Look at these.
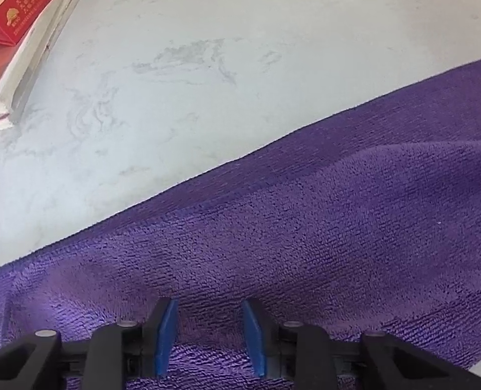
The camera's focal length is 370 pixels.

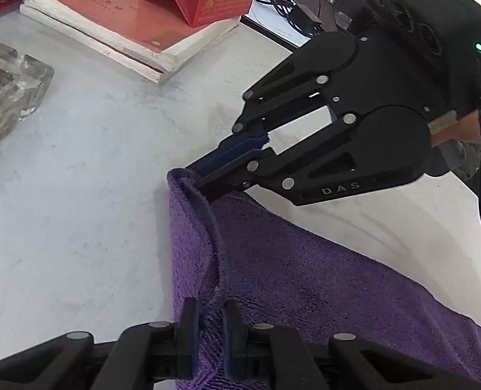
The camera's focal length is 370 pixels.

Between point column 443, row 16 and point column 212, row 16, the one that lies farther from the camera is point column 212, row 16.
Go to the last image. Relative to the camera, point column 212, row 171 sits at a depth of 230 millimetres.
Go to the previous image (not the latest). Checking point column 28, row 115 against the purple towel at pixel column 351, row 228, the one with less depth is the purple towel at pixel column 351, row 228.
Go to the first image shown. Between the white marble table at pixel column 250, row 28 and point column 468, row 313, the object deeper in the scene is the white marble table at pixel column 250, row 28.
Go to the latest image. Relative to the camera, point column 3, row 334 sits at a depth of 135 millimetres.
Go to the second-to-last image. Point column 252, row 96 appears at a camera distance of 245 millimetres.
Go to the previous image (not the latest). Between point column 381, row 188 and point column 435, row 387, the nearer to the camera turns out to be point column 435, row 387.
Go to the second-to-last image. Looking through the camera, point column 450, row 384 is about 62 millimetres away.
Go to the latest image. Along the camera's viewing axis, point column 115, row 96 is 283 millimetres out.
